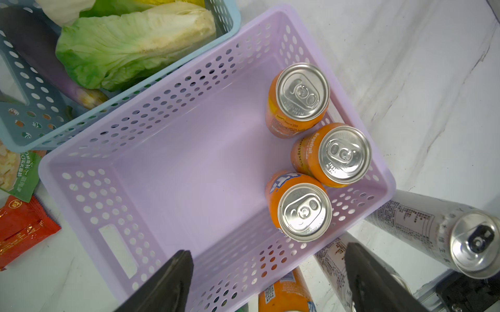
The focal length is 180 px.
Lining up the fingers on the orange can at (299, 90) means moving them 0.043 m right and 0.064 m up.
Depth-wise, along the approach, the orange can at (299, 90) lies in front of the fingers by 0.120 m.
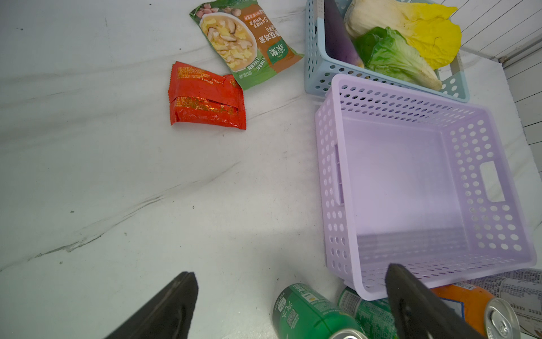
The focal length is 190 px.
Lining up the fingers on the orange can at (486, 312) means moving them 0.215 m right and 0.123 m down.
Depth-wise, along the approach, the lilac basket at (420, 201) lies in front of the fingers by 0.230 m.
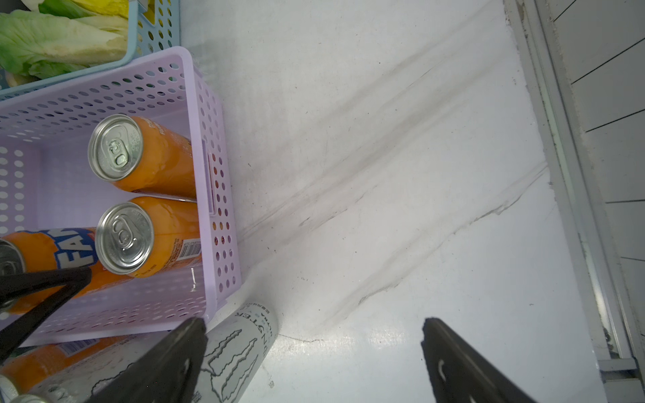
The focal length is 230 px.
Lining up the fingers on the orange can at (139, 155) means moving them 0.147 m left and 0.036 m up.
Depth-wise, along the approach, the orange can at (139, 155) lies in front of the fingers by 0.120 m.
